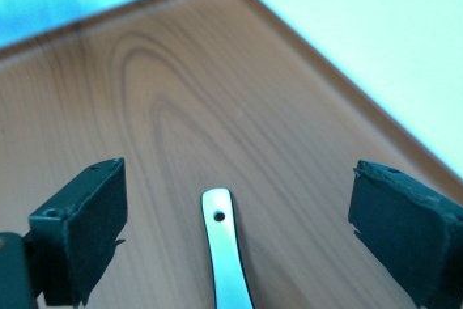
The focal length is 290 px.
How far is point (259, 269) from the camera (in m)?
0.14
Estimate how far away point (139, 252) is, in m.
0.15
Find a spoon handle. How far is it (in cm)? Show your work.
Position in the image: (221, 255)
Edge pixels: (209, 253), (237, 247)
Span in the image = sqrt((237 - 209)^2 + (253 - 247)^2) = 29 px
Actual span ≈ 1.5 cm
Depth = focal length * actual span / span in the image = 290 * 1.5 / 29 = 15.0 cm
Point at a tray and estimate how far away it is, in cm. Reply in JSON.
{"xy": [195, 93], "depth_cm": 21.2}
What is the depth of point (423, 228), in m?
0.07
